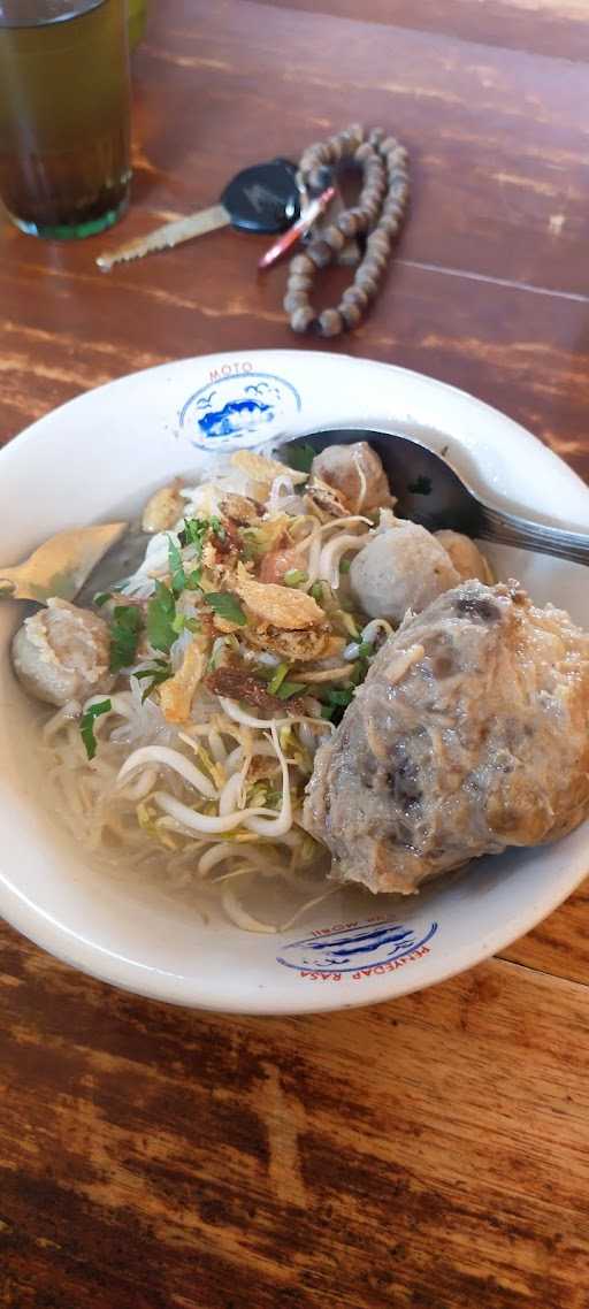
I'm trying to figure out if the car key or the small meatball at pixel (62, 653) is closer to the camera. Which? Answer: the small meatball
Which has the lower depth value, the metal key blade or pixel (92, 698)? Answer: pixel (92, 698)
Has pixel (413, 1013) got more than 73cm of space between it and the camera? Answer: nope
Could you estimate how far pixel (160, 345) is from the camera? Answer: about 45.0cm
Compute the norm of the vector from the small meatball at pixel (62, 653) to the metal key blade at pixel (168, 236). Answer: about 20.6cm
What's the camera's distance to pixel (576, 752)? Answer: about 28.9cm
